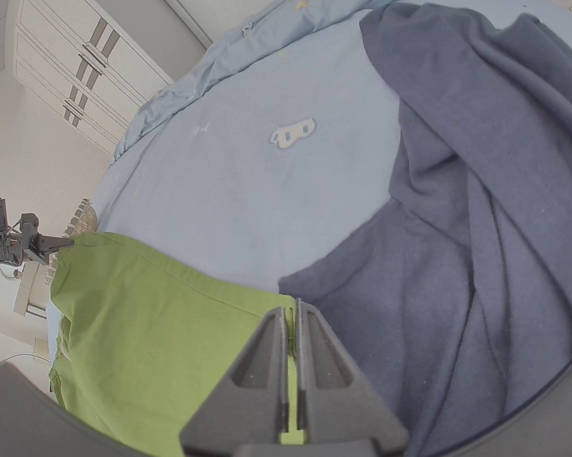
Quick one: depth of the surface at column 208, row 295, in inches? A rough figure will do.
The surface at column 208, row 295 sits about 6 inches away.
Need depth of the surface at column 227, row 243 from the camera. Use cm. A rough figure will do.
Roughly 17 centimetres.
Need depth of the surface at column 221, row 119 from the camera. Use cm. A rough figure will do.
Maybe 30 centimetres.
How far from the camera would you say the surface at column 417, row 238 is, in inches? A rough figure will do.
4 inches from the camera.
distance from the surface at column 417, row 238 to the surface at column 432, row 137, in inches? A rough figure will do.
Roughly 3 inches in a straight line.
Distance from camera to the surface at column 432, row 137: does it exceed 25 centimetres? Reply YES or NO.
NO
